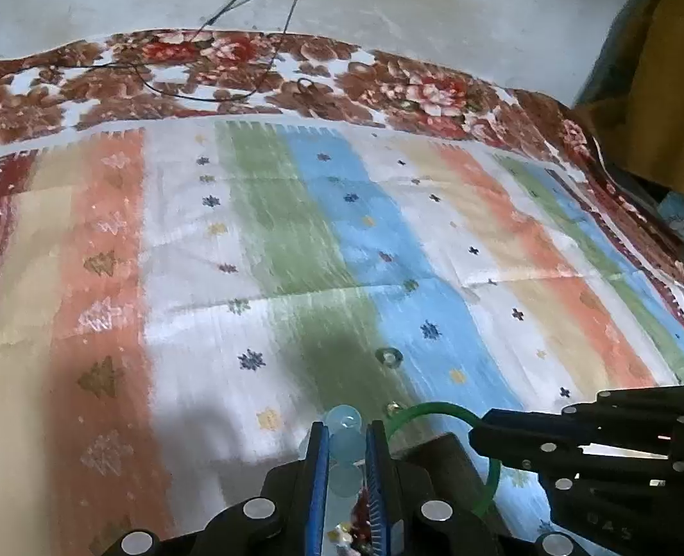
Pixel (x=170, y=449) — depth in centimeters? 24.7
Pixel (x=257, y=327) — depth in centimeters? 35.1
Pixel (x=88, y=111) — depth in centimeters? 57.5
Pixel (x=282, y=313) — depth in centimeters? 37.0
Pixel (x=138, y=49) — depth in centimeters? 74.6
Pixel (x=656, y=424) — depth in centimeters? 13.4
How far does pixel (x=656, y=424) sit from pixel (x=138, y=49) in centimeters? 108.4
